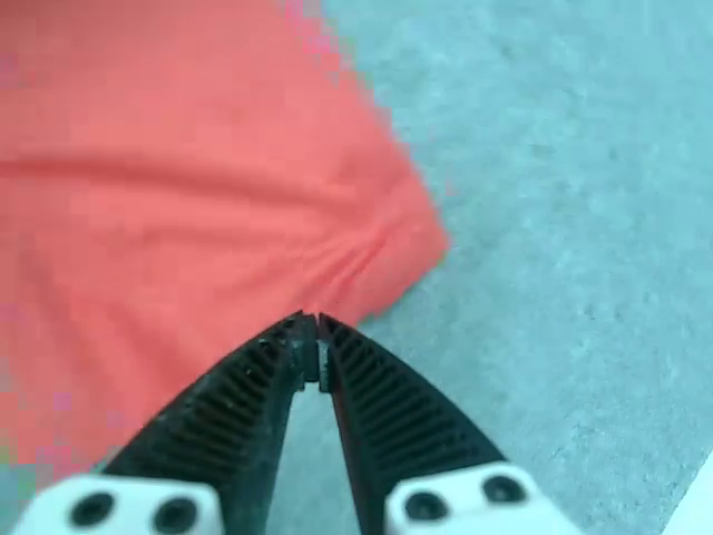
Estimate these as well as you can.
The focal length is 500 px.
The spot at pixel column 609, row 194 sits 319 mm from the camera.
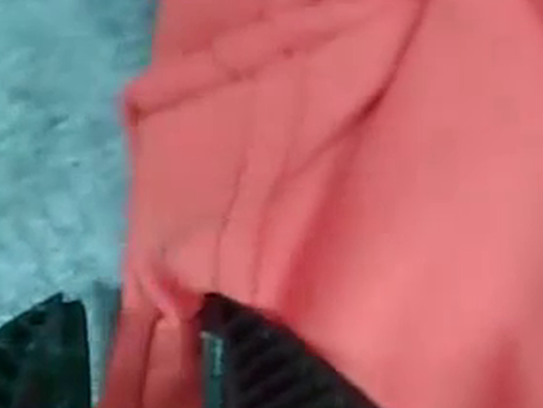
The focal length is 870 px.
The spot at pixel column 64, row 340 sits 116 mm from the camera.
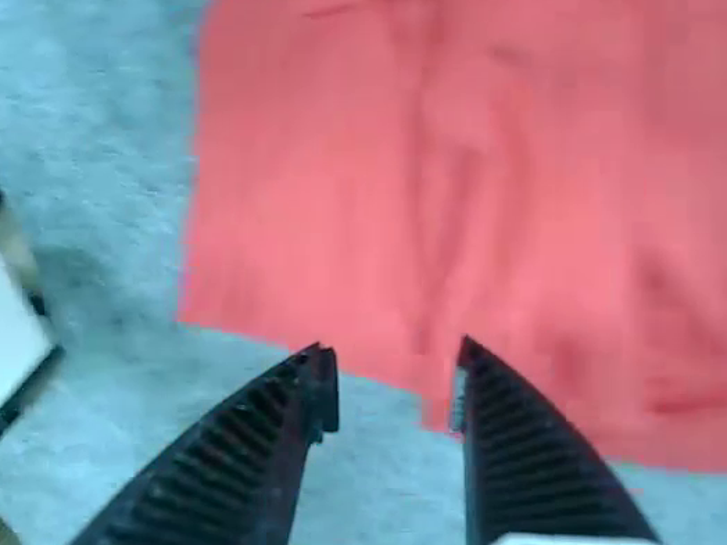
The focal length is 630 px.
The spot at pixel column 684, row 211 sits 182 mm from the camera.
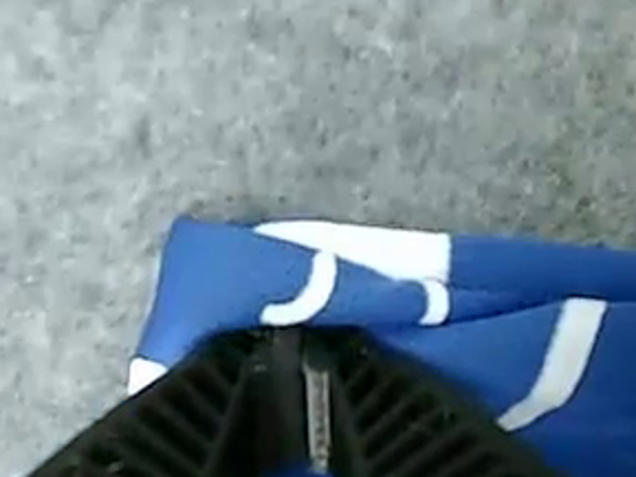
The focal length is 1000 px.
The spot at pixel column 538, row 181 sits 138 mm from the camera.
